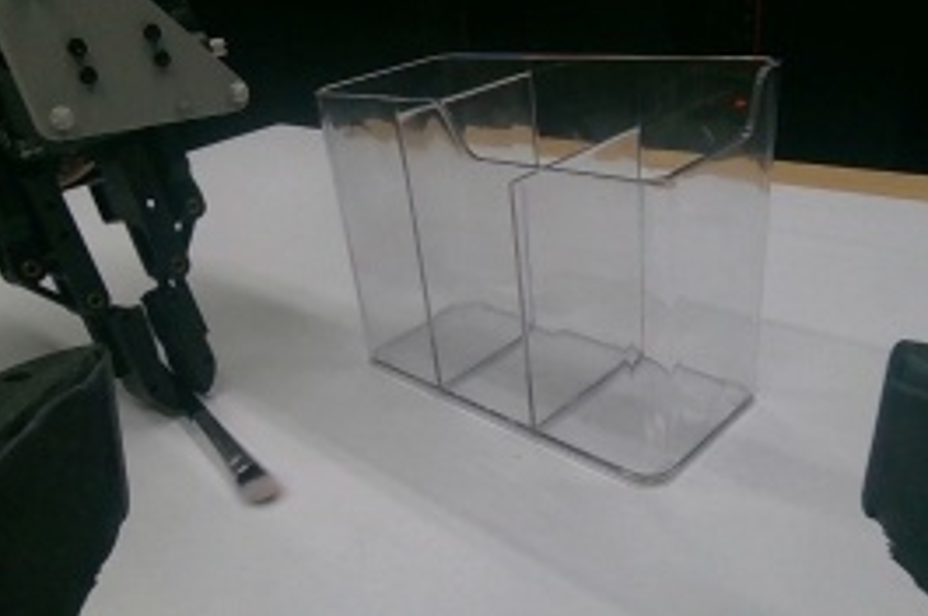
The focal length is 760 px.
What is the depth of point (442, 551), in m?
0.196
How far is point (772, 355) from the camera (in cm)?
25.5
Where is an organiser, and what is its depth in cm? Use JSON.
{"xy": [558, 250], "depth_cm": 19.3}
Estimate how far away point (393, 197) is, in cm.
23.5
